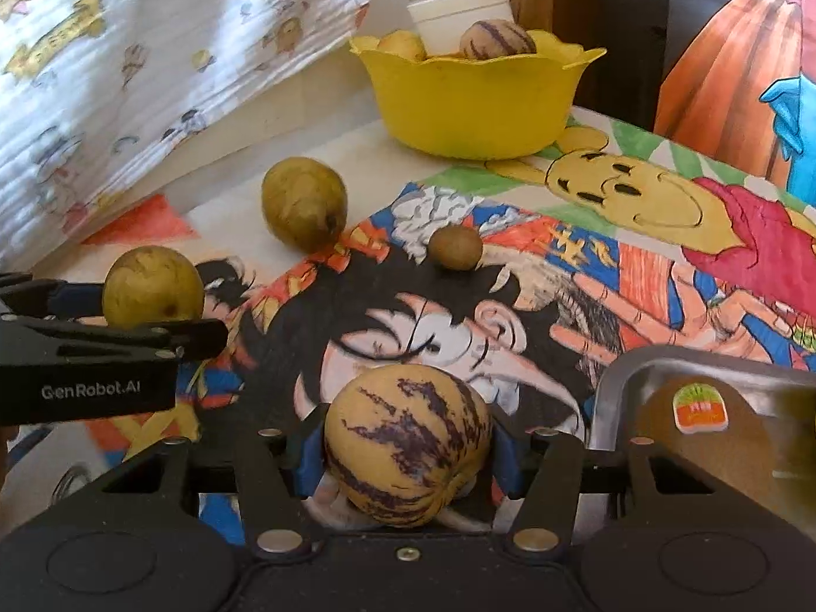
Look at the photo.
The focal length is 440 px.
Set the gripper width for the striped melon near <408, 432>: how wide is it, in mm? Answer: 42 mm
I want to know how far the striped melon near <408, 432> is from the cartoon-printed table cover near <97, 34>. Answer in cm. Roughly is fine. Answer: 27 cm
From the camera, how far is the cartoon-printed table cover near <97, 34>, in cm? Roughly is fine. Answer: 17 cm
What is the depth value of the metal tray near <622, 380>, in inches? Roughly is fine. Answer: 6 in
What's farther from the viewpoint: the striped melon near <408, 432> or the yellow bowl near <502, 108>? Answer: The yellow bowl
